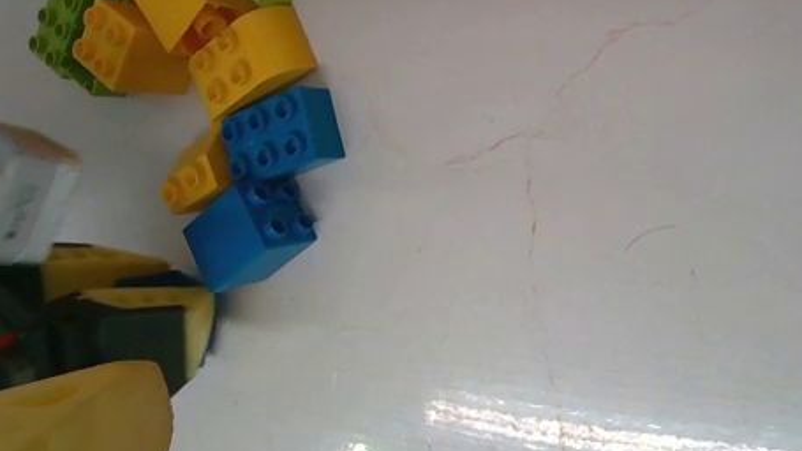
Measure the width of the blue brick @ 284,134 from the image.
A: 0.03 m B: 0.15 m C: 0.31 m D: 0.07 m
Answer:
A
What's the actual width across the yellow lego @ 261,55?
Answer:
0.03 m
Please, the length of the blue brick @ 284,134?
A: 0.03 m B: 0.05 m
Answer:
B
The length of the yellow lego @ 261,55 is what?
A: 0.03 m B: 0.01 m C: 0.06 m
Answer:
C
From the yellow lego @ 261,55, how far is the blue brick @ 284,134?
A: 0.02 m B: 0.04 m C: 0.01 m
Answer:
B
In this picture, how far from the camera is the yellow lego @ 261,55?
A: 0.19 m B: 0.13 m C: 0.45 m D: 0.30 m
Answer:
D
Estimate the distance from the camera to the blue brick @ 284,134.
A: 0.87 m B: 0.29 m C: 0.50 m
Answer:
B
